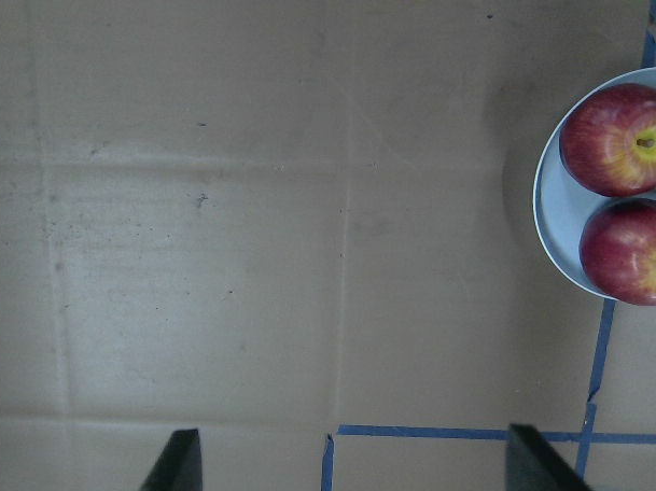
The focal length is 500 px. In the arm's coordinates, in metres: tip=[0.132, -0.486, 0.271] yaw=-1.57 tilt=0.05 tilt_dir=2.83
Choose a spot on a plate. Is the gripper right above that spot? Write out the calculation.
Plate: pixel (563, 205)
Where the gripper would land: (332, 276)
Offset right in the image ≈ 0.190 m
Offset up in the image ≈ 0.058 m
Image right, in the arm's axes = (cos(yaw), sin(yaw)) = (cos(-1.57), sin(-1.57)) = (0.001, -1.000)
Image up, in the arm's axes = (-sin(yaw), cos(yaw)) = (1.000, 0.001)
Move = offset right × image right + offset up × image up = 0.190 × (0.001, -1.000) + 0.058 × (1.000, 0.001) = (0.058, -0.190) m
New position = tip + move = (0.132, -0.486) + (0.058, -0.190) = (0.190, -0.676) m
Distance to move = √(0.058² + (-0.190)²) = 0.199 m
Lined up (within 0.02 m)? 0.199 ≥ 0.02, so no
